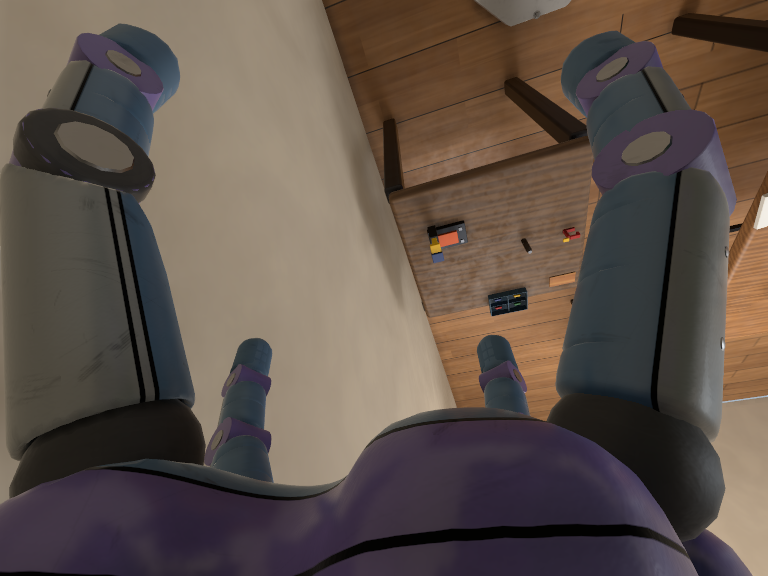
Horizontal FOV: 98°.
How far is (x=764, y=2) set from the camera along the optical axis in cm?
128.6

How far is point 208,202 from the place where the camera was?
356mm

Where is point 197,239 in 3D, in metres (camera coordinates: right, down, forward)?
(-0.182, -0.047, 0.327)

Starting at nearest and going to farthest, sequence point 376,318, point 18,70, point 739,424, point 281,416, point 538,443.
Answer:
point 538,443, point 18,70, point 281,416, point 376,318, point 739,424

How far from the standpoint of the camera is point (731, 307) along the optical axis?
4.451 feet

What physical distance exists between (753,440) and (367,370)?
4.334m

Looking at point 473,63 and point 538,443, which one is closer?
point 538,443

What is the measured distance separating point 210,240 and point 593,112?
0.346 m

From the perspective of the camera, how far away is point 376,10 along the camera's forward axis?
1.292m

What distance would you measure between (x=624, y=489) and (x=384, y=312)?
105.6 centimetres

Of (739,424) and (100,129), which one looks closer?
(100,129)

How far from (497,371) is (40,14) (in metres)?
0.383

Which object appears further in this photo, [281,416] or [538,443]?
[281,416]

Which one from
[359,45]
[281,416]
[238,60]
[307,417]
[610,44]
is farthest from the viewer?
[359,45]

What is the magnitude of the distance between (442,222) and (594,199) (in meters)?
1.267

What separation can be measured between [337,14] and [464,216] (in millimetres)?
970

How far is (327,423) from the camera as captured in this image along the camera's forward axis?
508mm

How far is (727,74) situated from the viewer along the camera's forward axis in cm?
144.6

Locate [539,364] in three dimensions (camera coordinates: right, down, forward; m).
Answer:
(1.341, 0.660, 2.892)

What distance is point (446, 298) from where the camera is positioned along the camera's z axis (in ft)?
4.268

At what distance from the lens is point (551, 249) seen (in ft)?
3.763

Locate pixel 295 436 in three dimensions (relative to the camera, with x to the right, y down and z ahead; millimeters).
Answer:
(-110, 184, 415)

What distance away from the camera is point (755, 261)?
119.7 centimetres
